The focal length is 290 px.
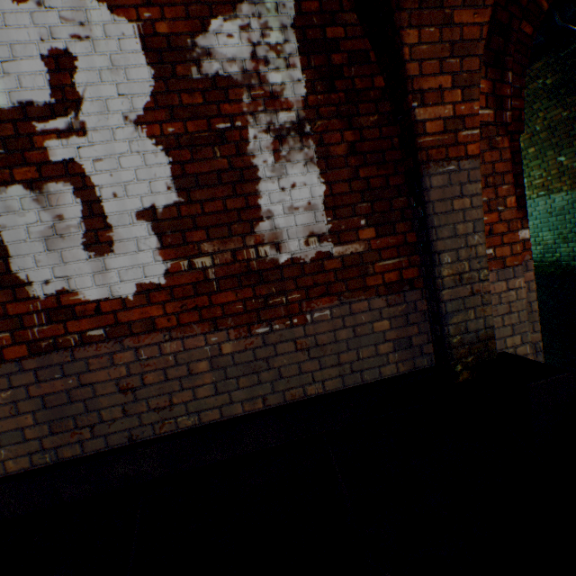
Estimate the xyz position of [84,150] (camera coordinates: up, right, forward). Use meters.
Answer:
(0.89, -1.33, 1.87)

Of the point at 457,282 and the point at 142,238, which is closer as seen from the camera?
the point at 142,238

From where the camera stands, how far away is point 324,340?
221 cm

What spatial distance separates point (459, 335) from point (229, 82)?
2.49m

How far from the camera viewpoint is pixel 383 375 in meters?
2.31

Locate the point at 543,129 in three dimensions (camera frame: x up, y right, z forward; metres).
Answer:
(3.04, 4.89, 5.52)

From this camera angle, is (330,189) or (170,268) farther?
(330,189)

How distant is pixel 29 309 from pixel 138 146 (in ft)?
4.20

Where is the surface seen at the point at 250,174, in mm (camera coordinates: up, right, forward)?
(812, -266, 2055)

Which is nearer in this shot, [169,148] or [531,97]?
[169,148]

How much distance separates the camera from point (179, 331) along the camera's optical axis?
6.66ft

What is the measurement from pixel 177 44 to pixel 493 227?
2663 millimetres

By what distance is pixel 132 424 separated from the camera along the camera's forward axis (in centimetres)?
201

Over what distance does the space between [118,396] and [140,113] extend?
192 centimetres

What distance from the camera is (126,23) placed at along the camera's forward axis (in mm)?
1875

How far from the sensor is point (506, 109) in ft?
7.34

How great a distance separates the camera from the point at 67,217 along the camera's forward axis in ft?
6.16

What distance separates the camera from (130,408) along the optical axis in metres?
2.00

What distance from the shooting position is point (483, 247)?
218 cm

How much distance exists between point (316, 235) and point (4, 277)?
2069mm

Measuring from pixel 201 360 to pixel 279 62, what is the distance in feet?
7.20
